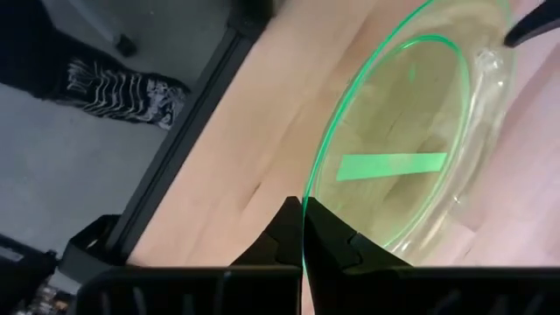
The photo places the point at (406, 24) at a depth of 20.2 centimetres.
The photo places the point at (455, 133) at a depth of 22.6 centimetres.
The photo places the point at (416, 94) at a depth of 21.2 centimetres.
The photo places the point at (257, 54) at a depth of 20.1 centimetres.
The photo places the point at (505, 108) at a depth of 22.7 centimetres.
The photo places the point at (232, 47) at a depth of 19.8 centimetres.
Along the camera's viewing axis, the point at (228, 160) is 21.6 centimetres out.
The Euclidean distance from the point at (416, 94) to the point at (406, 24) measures 5.1 centimetres.
